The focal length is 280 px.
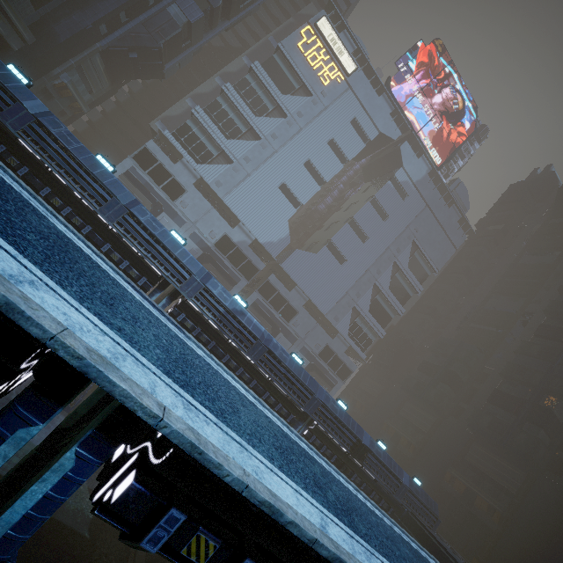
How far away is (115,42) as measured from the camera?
108 ft

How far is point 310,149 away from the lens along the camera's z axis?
46844mm

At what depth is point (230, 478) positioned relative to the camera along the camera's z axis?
306 cm

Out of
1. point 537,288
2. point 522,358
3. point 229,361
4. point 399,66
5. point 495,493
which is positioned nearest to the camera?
point 229,361

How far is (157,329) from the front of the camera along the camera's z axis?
5.47 m

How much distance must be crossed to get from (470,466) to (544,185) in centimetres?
6614

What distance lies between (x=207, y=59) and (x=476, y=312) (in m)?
70.3

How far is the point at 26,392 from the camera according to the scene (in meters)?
3.01

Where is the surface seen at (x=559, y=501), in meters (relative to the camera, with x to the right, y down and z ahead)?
(28.25, 22.43, 28.66)

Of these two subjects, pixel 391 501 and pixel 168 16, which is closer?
pixel 391 501

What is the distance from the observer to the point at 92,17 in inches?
1171

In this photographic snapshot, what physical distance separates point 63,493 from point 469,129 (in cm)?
7575

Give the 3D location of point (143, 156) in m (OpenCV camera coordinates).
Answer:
(-19.10, -17.40, 39.06)

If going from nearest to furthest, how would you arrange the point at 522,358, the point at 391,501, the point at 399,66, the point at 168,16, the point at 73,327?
the point at 73,327 < the point at 391,501 < the point at 168,16 < the point at 522,358 < the point at 399,66

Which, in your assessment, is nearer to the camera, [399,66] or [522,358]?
[522,358]

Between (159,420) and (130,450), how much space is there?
2110 millimetres

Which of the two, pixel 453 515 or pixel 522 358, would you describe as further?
pixel 522 358

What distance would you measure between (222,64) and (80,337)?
70.1m

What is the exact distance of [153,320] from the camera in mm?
5746

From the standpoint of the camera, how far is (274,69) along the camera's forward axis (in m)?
44.8

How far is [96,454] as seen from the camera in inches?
127

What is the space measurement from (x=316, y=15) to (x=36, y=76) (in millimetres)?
41596

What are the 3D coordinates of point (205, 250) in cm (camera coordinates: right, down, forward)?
(-1142, -469, 4225)
